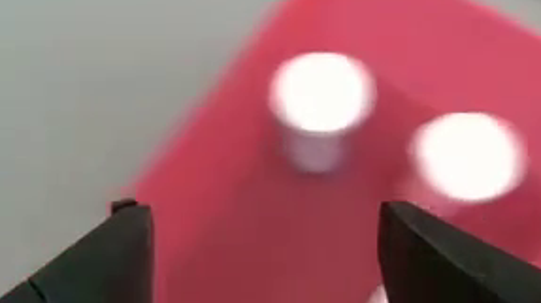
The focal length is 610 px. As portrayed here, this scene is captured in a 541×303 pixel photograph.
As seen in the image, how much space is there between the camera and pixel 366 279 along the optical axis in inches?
9.41

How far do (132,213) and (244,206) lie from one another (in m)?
0.15

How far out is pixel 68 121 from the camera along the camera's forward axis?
261mm

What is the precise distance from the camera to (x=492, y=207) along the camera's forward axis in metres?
0.25

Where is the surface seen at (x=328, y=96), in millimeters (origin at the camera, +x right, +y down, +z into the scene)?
(18, -17, 194)

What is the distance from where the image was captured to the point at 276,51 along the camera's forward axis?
0.27m

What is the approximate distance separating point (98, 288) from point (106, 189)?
0.618 feet

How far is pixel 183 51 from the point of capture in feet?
0.89

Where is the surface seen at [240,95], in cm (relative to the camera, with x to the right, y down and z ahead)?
(-1.3, -2.4, 26.3)

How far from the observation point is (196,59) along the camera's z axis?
0.27 metres

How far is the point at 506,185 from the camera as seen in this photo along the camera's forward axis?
18.4cm

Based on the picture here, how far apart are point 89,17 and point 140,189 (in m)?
0.09

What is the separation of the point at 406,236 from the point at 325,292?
0.15 meters

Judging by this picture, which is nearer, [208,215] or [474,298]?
[474,298]

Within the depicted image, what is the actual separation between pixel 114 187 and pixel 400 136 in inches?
4.72

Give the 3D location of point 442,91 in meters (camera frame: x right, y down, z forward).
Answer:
(0.071, -0.025, 0.262)

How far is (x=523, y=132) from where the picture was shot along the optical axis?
0.835 ft

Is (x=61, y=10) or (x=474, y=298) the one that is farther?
(x=61, y=10)

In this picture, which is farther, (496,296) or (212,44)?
(212,44)

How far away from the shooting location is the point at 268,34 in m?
0.27
